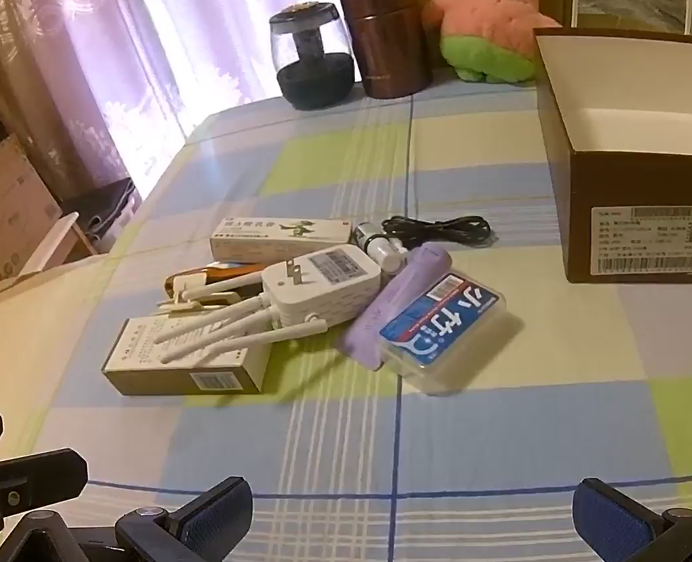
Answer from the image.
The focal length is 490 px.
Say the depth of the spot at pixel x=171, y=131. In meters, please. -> 1.820m.
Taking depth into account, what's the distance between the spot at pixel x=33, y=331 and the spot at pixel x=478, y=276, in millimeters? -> 1121mm.
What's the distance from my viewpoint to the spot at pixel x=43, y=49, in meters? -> 1.558m.
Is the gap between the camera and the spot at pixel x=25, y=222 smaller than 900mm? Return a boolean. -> False
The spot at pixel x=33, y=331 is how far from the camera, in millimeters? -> 1060mm.
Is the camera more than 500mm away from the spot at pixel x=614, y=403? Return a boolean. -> False
